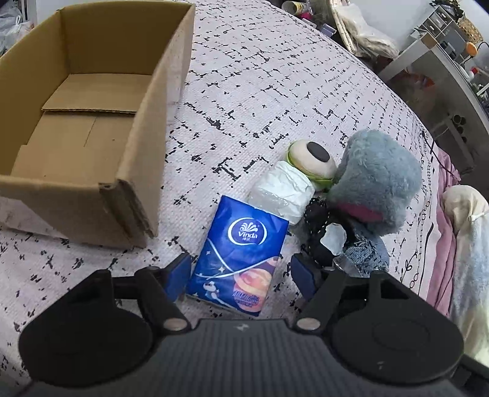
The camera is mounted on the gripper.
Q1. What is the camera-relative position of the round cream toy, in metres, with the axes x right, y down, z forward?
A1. 0.056, -0.040, 0.183

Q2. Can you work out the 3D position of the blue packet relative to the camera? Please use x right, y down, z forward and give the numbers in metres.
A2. -0.002, 0.034, 0.137

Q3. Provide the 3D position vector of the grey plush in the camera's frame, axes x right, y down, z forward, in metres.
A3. 0.094, -0.019, 0.137

